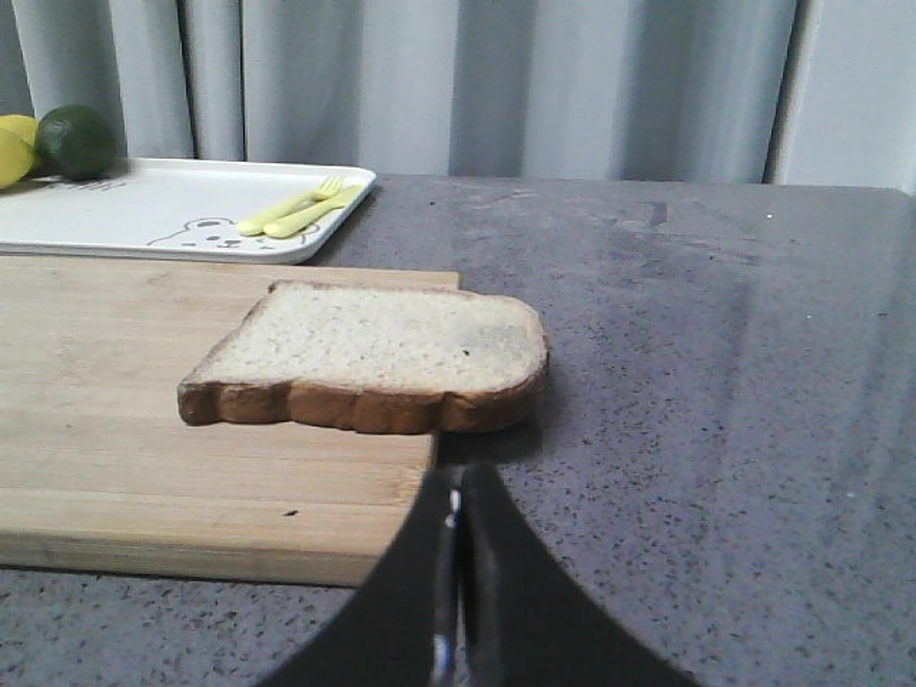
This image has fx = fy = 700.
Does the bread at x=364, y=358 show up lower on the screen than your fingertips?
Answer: No.
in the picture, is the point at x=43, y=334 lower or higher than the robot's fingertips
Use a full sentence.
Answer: In the picture, the point at x=43, y=334 appears higher than the robot's fingertips.
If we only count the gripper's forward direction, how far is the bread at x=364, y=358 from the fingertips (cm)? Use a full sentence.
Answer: The along-axis distance from the fingertips to the bread at x=364, y=358 works out to 16.7 centimeters.
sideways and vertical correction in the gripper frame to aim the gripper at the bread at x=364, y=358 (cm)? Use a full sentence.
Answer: To line the gripper up with the bread at x=364, y=358 in its own frame, it should move 4.1 centimeters to the left and 4.2 centimeters down.
